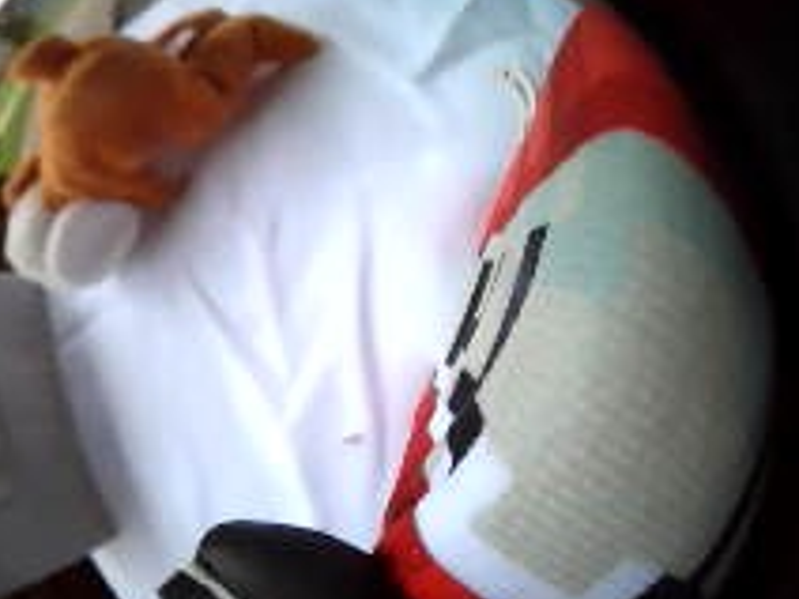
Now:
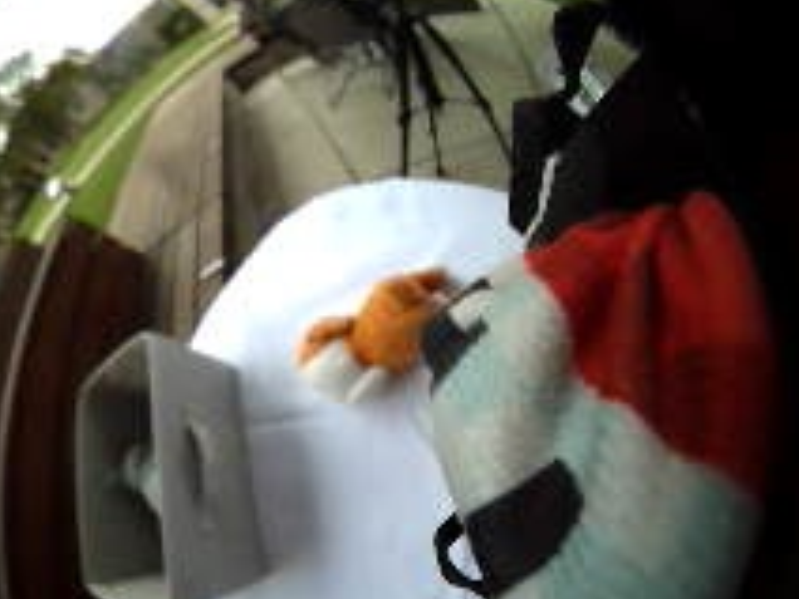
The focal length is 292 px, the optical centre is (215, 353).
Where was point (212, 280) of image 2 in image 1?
hidden
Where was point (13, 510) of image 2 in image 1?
out of view
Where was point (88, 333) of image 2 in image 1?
hidden
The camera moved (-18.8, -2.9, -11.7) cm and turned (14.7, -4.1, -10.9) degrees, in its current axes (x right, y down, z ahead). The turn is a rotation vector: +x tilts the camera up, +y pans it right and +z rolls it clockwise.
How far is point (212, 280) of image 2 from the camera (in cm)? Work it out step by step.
Match in image 1: hidden, so can't triangulate
Depth ≈ 108.0 cm
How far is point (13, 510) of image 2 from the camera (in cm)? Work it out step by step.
Match in image 1: out of view, so can't triangulate
Depth ≈ 80.3 cm
